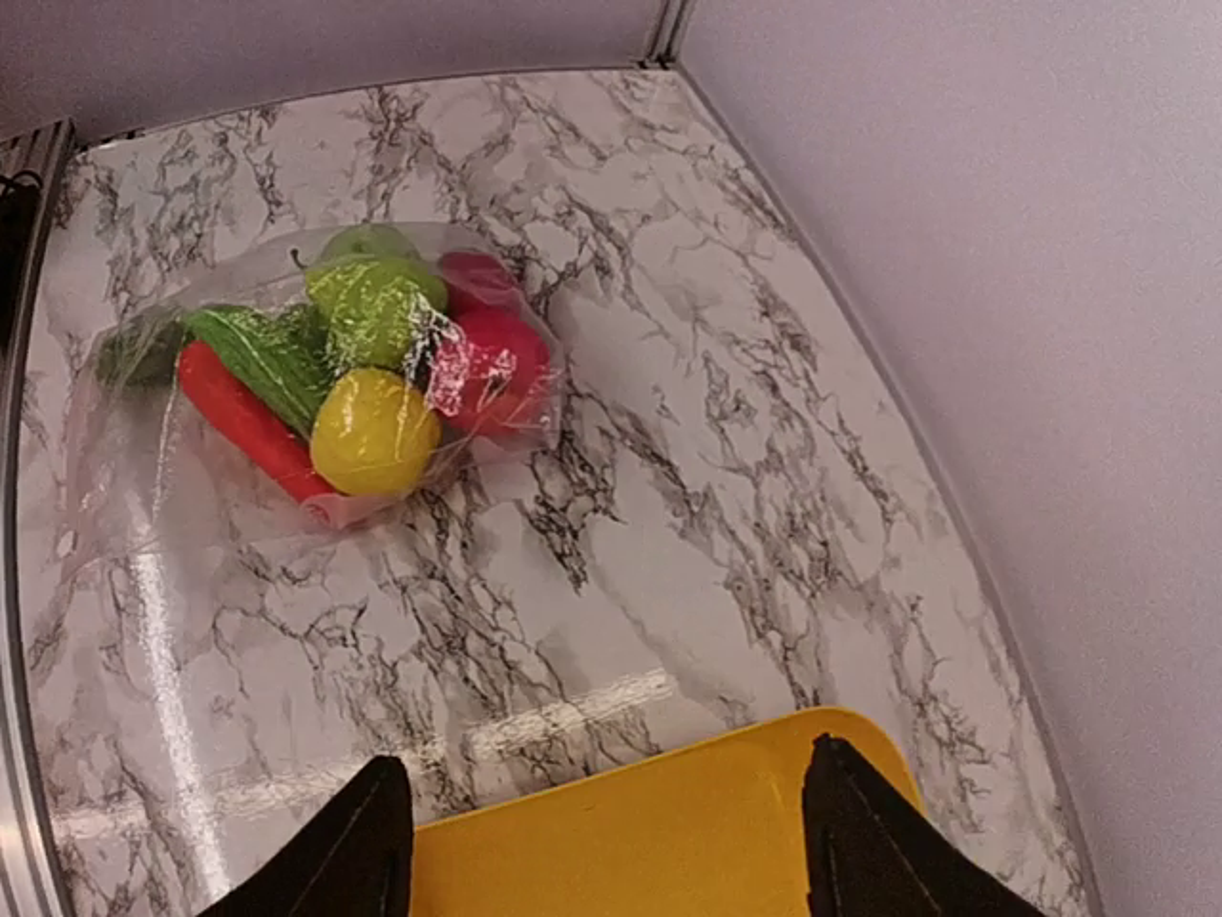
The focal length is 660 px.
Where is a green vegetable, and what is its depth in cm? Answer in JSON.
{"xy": [264, 352], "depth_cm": 36.0}
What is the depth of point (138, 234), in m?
0.460
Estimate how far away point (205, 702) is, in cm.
32.9
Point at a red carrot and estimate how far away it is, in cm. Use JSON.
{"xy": [222, 400], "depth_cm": 37.2}
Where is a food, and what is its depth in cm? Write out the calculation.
Position in the image: (375, 438)
Edges: (345, 491), (402, 383)
Span in the image = √((402 − 345)² + (491 − 383)²) = 122 px
Physical span ≈ 6.9 cm
Depth = focal length × physical span ÷ span in the image = 660 × 6.9 ÷ 122 = 37.3 cm
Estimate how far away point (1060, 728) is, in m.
0.426
